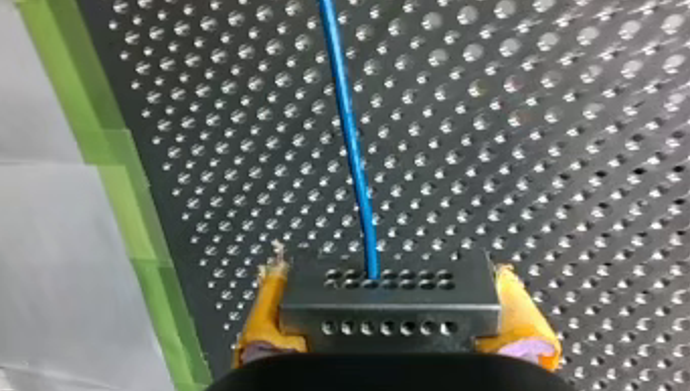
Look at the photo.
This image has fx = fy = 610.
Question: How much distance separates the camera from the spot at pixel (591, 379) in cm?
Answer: 39.8 cm

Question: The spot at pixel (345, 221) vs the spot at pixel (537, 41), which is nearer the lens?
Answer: The spot at pixel (537, 41)

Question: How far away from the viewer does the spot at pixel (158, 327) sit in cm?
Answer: 52.8 cm

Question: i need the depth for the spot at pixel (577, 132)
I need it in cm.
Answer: 33.6 cm

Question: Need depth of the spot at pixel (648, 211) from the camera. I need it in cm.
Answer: 33.8 cm

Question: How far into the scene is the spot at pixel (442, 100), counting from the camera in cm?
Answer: 35.3 cm

